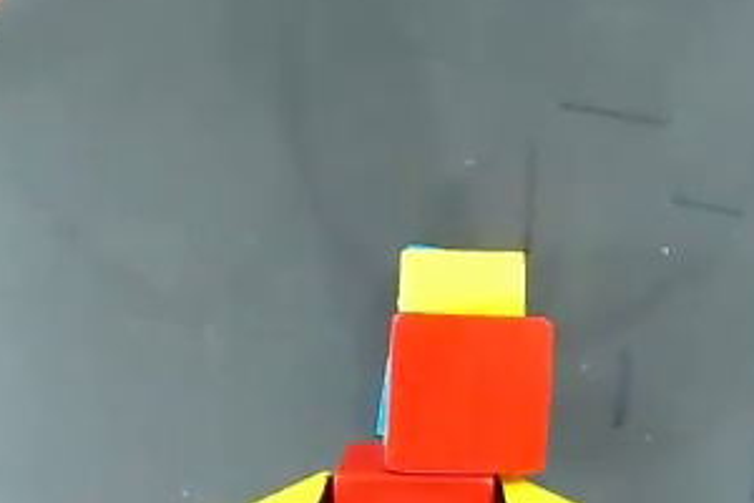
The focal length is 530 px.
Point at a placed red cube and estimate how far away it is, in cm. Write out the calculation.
Position in the image: (473, 378)
Edges: (390, 390), (551, 398)
Apparent size = √((551 − 390)² + (398 − 390)²) = 161 px
Real size ≈ 2.9 cm
Depth = focal length × real size / apparent size = 530 × 2.9 / 161 = 9.5 cm
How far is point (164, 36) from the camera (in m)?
0.218
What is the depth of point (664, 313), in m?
0.215
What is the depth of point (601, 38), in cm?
22.3
